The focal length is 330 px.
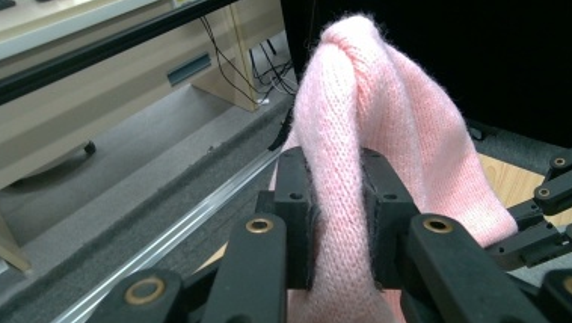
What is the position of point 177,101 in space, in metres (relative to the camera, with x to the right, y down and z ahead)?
(-0.627, -0.346, 1.911)

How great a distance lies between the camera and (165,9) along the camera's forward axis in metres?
1.186

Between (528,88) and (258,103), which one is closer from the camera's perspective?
(528,88)

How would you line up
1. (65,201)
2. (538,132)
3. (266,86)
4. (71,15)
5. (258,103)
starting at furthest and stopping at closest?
(266,86)
(258,103)
(65,201)
(538,132)
(71,15)

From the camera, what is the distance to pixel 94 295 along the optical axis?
3.617 feet

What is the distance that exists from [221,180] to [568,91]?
1.301m

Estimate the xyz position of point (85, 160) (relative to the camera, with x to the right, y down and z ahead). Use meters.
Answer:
(-0.977, -0.004, 1.620)

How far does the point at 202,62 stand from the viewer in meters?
1.427

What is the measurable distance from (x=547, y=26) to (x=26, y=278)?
191.9cm

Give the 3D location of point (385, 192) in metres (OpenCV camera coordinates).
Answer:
(0.025, 0.008, 0.081)

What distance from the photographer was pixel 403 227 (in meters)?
0.078

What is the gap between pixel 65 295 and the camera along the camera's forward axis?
44.14 inches

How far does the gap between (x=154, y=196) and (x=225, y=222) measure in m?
0.356

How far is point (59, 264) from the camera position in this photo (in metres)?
1.213

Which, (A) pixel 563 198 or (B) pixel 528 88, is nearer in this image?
(A) pixel 563 198

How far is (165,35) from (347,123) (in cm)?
133.8

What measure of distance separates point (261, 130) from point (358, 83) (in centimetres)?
153.4

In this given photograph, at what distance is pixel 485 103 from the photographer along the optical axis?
1249mm

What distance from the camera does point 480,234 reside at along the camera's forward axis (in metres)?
0.180

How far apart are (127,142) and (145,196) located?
0.437m

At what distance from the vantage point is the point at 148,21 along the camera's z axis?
2.864ft

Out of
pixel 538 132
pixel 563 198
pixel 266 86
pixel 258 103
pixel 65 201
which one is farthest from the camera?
pixel 266 86
